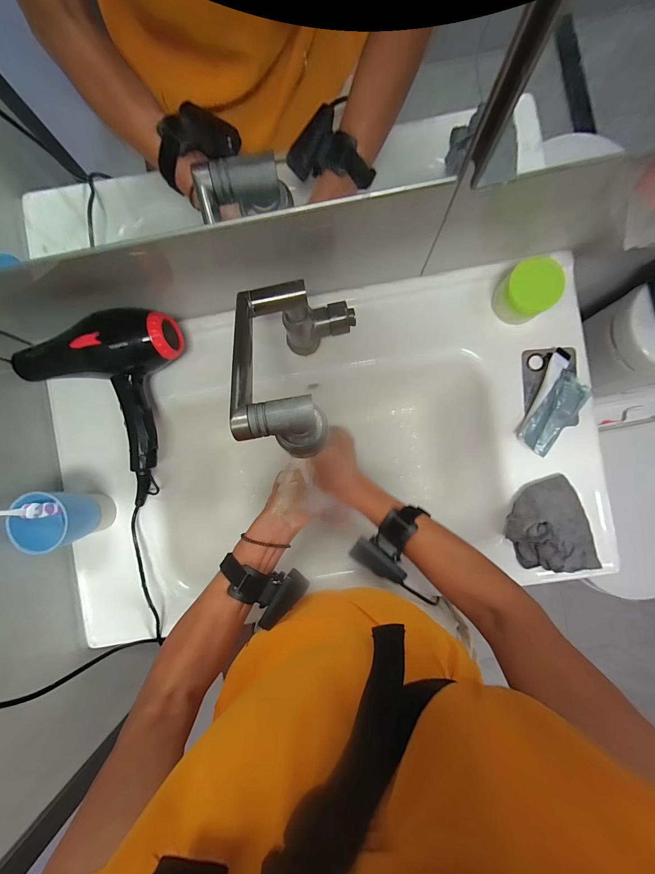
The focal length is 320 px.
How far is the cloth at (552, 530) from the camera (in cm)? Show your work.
Opposite edges: (552, 475), (552, 572)
Real size ≈ 13.5 cm
Size in the image = 572 - 475 = 97 px
Depth = focal length · real size / size in the image = 320 · 13.5 / 97 = 44.5 cm
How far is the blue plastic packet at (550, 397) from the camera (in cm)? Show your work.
Opposite edges: (571, 354), (529, 449)
Real size ≈ 14.9 cm
Size in the image = √((571 - 529)² + (449 - 354)²) = 104 px
Depth = focal length · real size / size in the image = 320 · 14.9 / 104 = 45.8 cm
